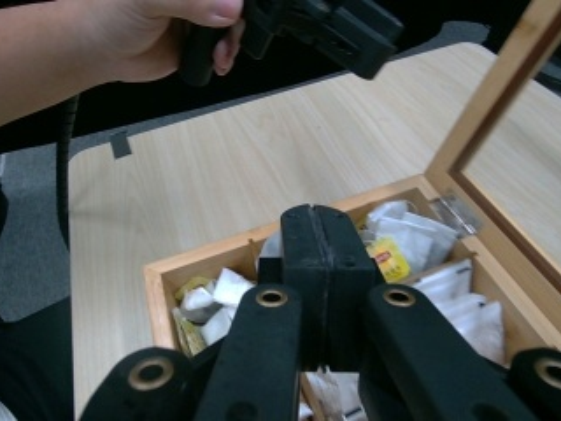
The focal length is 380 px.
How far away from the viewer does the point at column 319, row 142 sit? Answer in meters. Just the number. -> 0.452
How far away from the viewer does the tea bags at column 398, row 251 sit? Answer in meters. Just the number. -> 0.275
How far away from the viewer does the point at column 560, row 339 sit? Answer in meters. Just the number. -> 0.222
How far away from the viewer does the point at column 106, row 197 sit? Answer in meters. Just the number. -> 0.418
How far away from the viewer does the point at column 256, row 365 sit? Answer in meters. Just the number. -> 0.053
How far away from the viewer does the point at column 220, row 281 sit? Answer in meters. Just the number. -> 0.268
